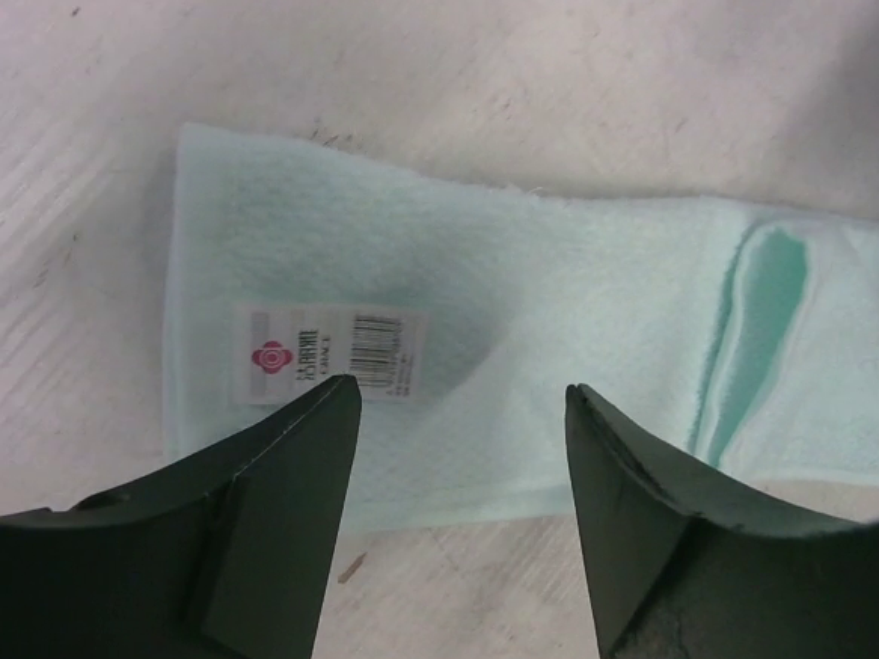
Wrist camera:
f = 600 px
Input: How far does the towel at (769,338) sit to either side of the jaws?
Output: right by 4.7 in
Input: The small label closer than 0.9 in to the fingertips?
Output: no
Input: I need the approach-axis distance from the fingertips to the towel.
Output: 2.6 in
